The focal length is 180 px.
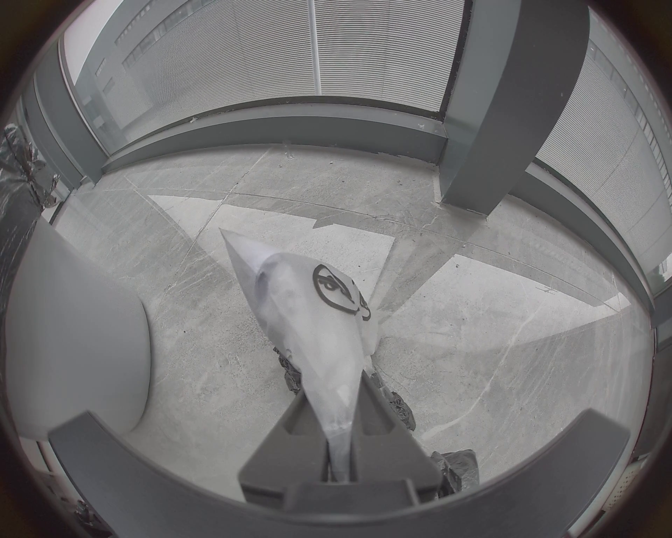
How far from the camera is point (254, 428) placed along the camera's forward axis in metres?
0.14
